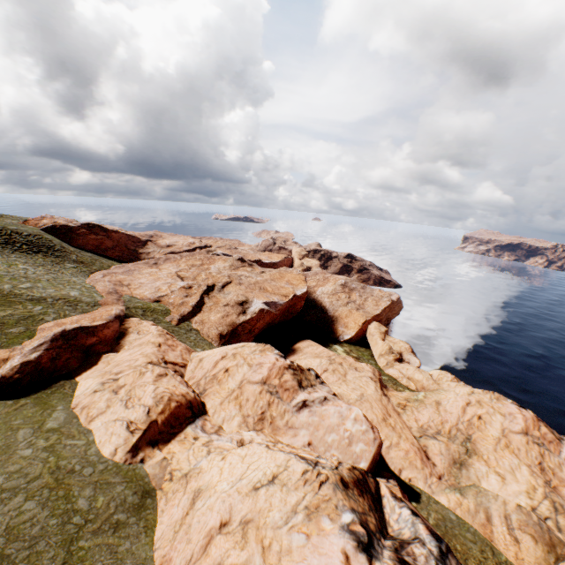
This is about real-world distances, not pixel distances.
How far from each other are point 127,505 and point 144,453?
3153 millimetres

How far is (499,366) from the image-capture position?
55.2 m

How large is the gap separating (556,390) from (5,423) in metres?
73.0

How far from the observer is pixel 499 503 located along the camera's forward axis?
67.3 feet

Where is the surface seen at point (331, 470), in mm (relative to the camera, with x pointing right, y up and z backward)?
(2335, -8939, -13461)

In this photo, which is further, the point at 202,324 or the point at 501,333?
the point at 501,333

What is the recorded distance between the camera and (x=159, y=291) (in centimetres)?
4600

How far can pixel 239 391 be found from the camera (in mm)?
23719

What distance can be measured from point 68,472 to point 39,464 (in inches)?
63.8

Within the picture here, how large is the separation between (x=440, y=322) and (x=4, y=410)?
265ft

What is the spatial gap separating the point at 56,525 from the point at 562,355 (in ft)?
288

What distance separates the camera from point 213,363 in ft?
86.3

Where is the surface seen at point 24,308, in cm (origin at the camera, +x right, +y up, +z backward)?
(-2758, -278, -3017)

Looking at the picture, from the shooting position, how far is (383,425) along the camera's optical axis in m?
27.0

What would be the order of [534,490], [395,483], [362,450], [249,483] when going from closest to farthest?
[249,483], [395,483], [362,450], [534,490]

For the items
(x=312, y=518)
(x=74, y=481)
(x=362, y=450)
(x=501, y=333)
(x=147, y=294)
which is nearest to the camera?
(x=312, y=518)

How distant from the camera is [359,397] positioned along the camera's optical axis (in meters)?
29.9

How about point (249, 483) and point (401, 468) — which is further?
point (401, 468)

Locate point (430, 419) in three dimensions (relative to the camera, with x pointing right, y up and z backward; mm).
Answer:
(15482, -14373, -29578)

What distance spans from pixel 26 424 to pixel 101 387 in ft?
14.7

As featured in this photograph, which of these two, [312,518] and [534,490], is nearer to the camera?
[312,518]

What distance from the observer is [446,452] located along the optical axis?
26.2 metres

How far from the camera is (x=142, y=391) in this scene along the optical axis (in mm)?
20453
